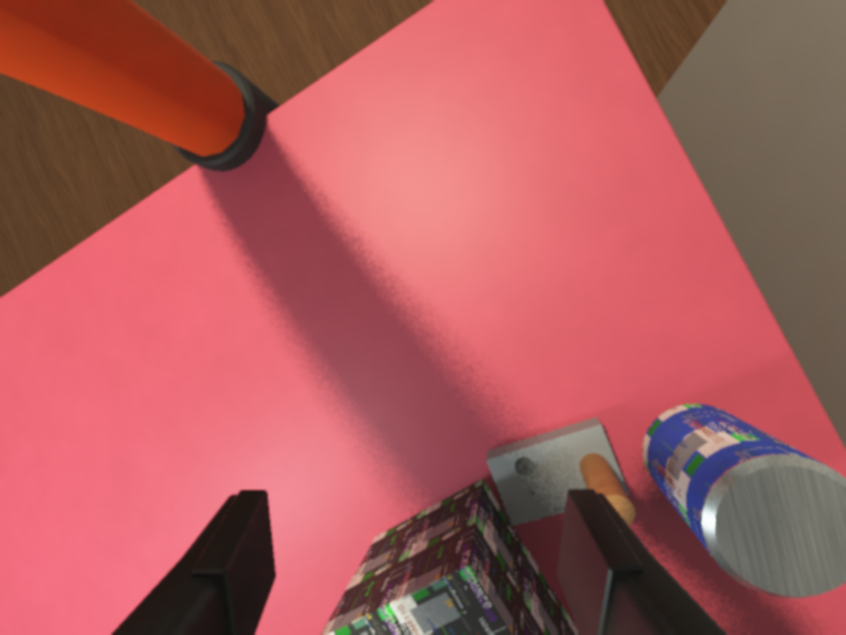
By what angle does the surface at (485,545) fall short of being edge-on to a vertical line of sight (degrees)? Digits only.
0

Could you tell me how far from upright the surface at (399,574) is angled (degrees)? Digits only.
0

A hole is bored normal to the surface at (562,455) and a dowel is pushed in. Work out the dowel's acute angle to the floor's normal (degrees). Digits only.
0

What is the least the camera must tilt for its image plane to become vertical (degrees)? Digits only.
78

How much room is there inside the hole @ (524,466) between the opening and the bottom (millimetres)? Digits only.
10

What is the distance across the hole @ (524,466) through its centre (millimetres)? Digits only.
15

